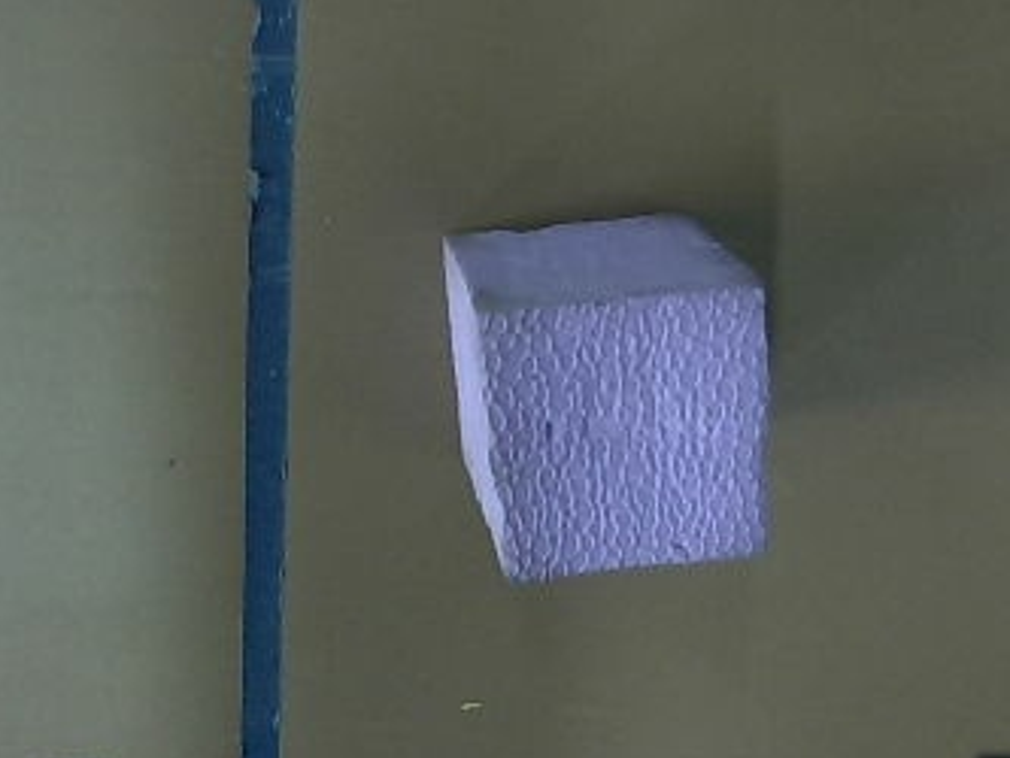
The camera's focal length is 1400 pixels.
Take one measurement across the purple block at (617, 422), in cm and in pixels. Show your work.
Actual span ≈ 7.8 cm
Edge pixels: (598, 223), (632, 567)
Span in pixels = √((632 - 598)² + (567 - 223)²) = 346 px
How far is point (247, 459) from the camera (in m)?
0.34
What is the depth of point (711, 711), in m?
0.37
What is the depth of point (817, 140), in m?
0.33
